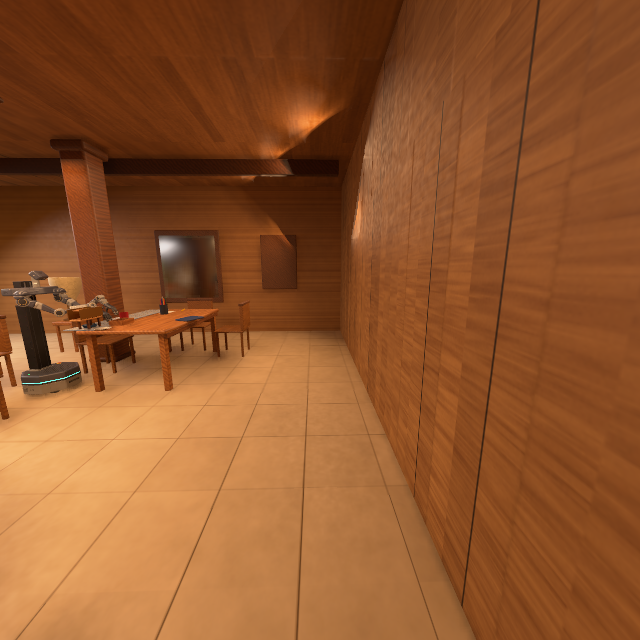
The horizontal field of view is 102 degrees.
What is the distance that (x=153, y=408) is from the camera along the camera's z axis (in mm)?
2721

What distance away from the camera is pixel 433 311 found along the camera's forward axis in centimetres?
134.7

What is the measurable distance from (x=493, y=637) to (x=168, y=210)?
7.034 m

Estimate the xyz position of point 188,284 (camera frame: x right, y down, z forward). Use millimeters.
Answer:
(-2976, -803, 5861)

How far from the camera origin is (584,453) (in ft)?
1.961

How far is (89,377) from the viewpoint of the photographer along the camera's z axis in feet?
11.563

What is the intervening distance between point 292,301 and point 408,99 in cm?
465.0

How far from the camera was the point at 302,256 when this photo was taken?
5.863 m

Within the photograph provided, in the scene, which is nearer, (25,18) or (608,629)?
(608,629)

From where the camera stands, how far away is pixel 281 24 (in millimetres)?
1910

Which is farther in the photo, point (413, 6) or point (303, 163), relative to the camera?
point (303, 163)

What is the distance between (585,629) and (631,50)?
4.078ft

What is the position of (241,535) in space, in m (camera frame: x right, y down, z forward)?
(-0.428, 1.175, 1.411)

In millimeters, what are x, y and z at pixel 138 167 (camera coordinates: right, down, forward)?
(-2898, -2435, 4135)

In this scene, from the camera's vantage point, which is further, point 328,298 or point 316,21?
point 328,298

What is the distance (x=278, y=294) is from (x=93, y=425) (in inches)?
160.86

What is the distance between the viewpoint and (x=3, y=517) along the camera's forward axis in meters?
1.521

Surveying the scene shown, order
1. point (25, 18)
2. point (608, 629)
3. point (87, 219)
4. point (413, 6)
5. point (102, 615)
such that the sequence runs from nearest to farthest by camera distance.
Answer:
point (608, 629), point (102, 615), point (413, 6), point (25, 18), point (87, 219)

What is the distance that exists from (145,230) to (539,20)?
6755 millimetres

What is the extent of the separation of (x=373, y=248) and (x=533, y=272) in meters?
2.042

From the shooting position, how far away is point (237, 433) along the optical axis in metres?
2.297

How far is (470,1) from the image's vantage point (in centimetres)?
101.1

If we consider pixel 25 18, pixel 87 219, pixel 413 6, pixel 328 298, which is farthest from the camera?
pixel 328 298
